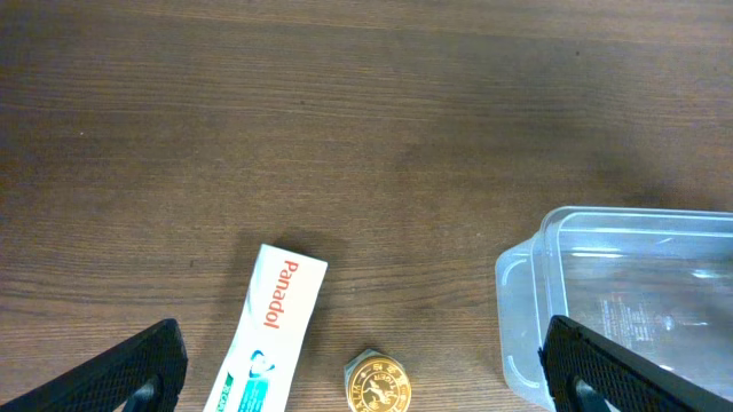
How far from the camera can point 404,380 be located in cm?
23.1

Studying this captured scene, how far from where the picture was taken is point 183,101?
13.03 inches

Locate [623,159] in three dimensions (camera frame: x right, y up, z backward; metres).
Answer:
(0.250, 0.046, -0.360)

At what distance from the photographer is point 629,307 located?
1.024ft

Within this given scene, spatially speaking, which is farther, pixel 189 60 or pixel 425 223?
pixel 189 60

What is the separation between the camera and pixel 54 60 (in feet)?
1.082

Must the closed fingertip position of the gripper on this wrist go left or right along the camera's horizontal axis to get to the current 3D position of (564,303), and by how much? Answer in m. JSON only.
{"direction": "right", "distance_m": 0.114}

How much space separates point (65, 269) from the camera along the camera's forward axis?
0.277 meters

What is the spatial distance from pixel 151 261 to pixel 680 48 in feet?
1.902

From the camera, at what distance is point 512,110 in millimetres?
365

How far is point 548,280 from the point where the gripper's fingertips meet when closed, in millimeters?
165

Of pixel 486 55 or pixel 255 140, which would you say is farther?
pixel 486 55

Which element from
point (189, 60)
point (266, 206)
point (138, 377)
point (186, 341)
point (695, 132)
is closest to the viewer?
point (138, 377)

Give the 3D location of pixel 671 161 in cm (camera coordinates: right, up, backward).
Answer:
(30.2, 4.5, -36.6)

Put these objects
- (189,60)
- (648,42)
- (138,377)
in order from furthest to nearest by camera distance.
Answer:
(648,42), (189,60), (138,377)

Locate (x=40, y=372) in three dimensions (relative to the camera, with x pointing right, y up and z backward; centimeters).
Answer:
(-22.7, -11.5, -25.5)

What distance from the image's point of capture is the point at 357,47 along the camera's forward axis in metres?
0.369

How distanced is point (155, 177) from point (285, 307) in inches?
6.29

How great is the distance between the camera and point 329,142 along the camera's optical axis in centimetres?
33.3

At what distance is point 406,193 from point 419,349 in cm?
12.8

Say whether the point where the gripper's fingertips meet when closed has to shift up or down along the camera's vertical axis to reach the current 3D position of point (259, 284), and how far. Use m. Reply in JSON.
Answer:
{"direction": "down", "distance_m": 0.021}

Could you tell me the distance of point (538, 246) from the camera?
0.235 metres

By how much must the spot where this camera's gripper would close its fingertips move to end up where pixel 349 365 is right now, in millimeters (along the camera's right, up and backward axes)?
(-12, -81, -172)

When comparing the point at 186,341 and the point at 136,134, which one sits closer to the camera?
the point at 186,341

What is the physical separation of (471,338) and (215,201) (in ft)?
0.766

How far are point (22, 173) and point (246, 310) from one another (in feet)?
0.727

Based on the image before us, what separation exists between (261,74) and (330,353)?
25.4cm
